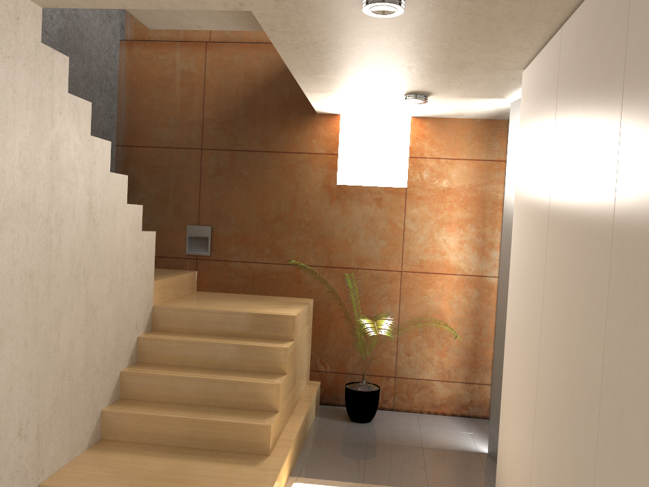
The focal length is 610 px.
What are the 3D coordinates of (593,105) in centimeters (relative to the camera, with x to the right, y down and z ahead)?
(97, -50, 221)

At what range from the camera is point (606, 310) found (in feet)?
6.39

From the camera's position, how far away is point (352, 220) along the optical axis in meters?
5.22

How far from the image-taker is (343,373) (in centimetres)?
527

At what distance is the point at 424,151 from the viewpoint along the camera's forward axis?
16.9ft

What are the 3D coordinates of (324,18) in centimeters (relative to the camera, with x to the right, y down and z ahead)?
(0, -103, 280)

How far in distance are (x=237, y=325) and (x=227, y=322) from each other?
0.24 feet

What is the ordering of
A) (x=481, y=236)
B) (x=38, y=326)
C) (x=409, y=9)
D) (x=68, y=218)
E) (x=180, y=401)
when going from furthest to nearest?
(x=481, y=236) > (x=180, y=401) > (x=68, y=218) > (x=38, y=326) > (x=409, y=9)

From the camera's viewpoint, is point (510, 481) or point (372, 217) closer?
point (510, 481)

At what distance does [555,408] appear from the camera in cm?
245

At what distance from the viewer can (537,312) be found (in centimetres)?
283

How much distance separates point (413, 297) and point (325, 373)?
3.33 ft

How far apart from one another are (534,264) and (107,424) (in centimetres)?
264

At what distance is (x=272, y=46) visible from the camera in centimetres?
526

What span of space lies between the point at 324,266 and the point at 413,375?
1.21 meters

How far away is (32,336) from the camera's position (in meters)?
2.91

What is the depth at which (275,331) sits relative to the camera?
169 inches

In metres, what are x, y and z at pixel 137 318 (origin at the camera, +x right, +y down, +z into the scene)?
(-1.28, 0.51, 4.13)

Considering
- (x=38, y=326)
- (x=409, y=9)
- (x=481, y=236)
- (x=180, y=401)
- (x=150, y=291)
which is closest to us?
(x=409, y=9)

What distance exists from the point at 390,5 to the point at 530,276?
1.46 m

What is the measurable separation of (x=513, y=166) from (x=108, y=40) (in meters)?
3.52

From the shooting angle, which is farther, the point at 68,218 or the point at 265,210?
the point at 265,210

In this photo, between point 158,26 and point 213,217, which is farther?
point 213,217
